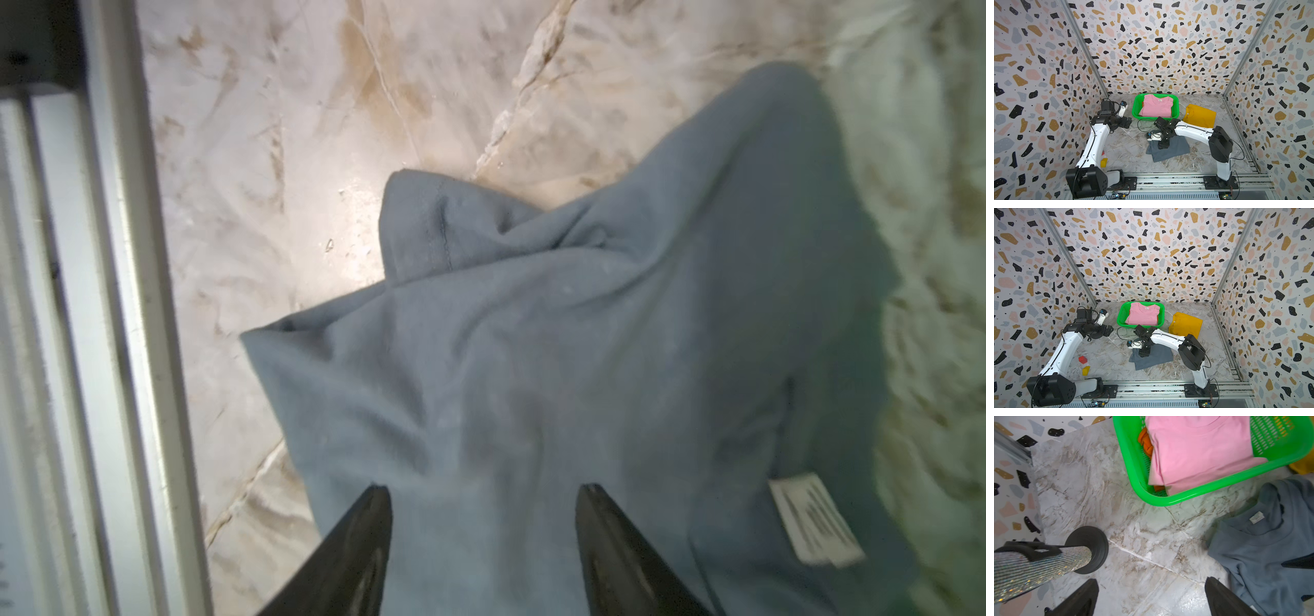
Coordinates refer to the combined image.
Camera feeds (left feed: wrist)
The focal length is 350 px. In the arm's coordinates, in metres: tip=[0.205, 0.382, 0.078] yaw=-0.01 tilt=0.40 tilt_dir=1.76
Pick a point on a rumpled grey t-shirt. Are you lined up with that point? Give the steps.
Rumpled grey t-shirt: pixel (586, 346)
Going straight down, the gripper lands at: (497, 429)
Offset right in the image ≈ 0.035 m
Offset up in the image ≈ 0.033 m
Image right, in the arm's axes = (cos(yaw), sin(yaw)) = (cos(-0.01), sin(-0.01)) = (1.000, -0.010)
Image up, in the arm's axes = (-sin(yaw), cos(yaw)) = (0.010, 1.000)
Move = offset right * image right + offset up * image up = 0.035 * (1.000, -0.010) + 0.033 * (0.010, 1.000) = (0.035, 0.033) m
New position = tip + move = (0.205, 0.382) + (0.035, 0.033) = (0.240, 0.415) m
Distance to move = sqrt(0.035^2 + 0.033^2) = 0.048 m
Lined up (within 0.02 m)? 0.048 >= 0.02, so no
